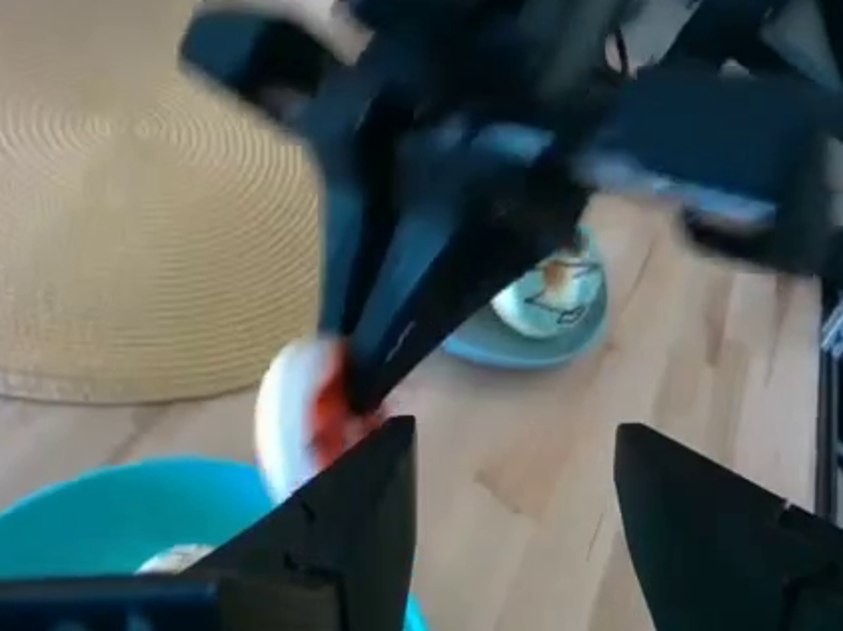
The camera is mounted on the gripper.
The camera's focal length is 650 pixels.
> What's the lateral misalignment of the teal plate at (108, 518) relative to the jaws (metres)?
It's 0.153 m left.
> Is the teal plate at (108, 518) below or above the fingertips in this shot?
In the shot, the teal plate at (108, 518) is below the fingertips.
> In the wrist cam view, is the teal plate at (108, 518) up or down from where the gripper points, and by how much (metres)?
About 0.100 m down.
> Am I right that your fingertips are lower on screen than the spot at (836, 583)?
No.
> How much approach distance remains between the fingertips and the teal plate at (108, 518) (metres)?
Something like 0.117 m.
